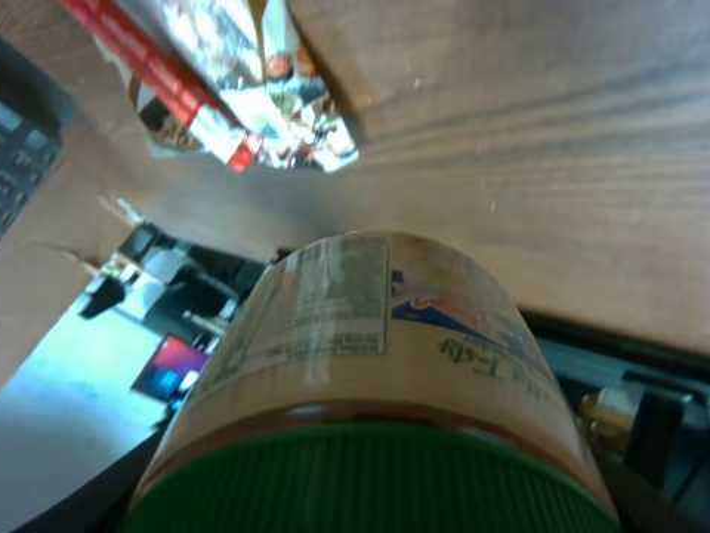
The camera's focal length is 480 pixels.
Operator: how far away is the jar at [380, 341] from the camera in this shot
Give it in m. Round it.
Robot: 0.06
Operator: Distance of the surface at [274, 369] from camera < 0.1 m? Return a boolean.
Robot: True
Operator: As seen in the photo, which lies farther from the camera: the surface at [283, 243] or the surface at [647, 293]?
Robot: surface at [283, 243]
